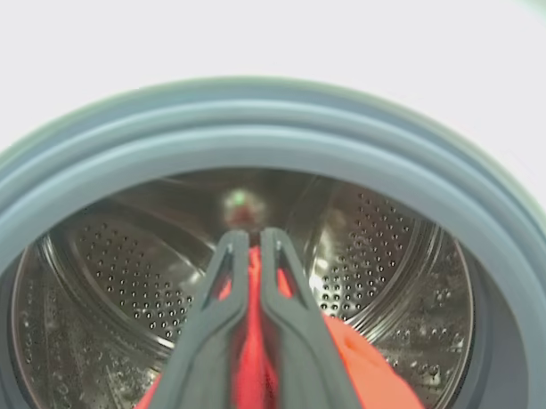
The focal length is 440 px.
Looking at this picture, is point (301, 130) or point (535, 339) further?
point (535, 339)

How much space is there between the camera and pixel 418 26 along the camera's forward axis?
159 millimetres

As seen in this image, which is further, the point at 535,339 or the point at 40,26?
the point at 535,339

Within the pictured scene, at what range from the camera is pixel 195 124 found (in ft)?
0.556

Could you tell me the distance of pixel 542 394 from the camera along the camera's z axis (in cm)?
22.5

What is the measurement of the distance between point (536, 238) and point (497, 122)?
5.5 cm

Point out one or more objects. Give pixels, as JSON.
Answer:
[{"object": "steel drum", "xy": [110, 280]}]

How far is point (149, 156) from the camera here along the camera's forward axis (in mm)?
169

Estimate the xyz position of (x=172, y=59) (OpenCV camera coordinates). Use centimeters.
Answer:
(-3.7, -5.4, 16.0)

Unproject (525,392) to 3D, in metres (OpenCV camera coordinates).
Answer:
(0.137, 0.103, 0.239)

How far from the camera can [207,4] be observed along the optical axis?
15.4 cm

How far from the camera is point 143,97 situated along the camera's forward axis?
0.542ft

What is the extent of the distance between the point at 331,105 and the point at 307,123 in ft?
0.037

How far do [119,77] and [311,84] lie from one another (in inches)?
2.86

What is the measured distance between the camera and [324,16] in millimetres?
157

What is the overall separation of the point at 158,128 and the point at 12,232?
77 millimetres

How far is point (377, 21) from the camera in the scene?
159 millimetres
